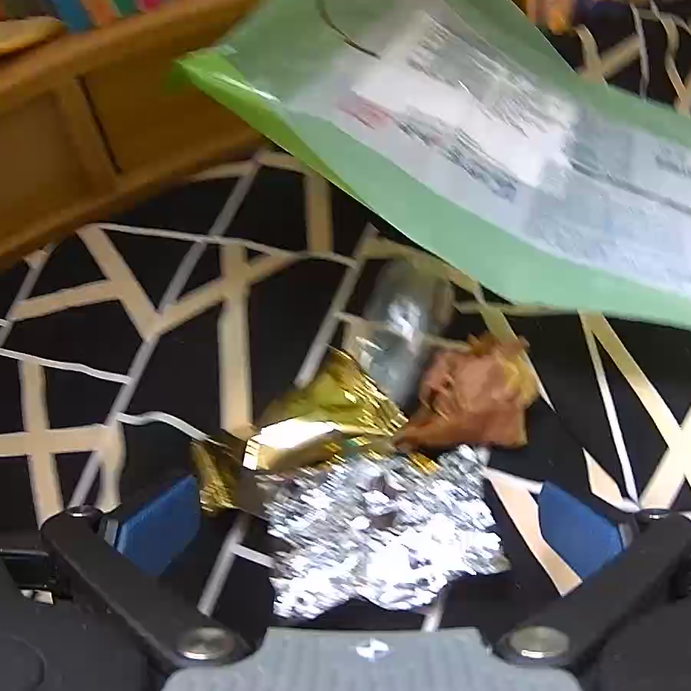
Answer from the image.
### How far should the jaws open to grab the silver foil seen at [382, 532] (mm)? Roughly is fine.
roughly 64 millimetres

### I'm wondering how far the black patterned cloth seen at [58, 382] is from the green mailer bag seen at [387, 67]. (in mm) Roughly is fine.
roughly 193 millimetres

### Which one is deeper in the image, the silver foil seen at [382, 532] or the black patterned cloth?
the black patterned cloth

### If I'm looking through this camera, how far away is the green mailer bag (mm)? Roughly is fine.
roughly 234 millimetres

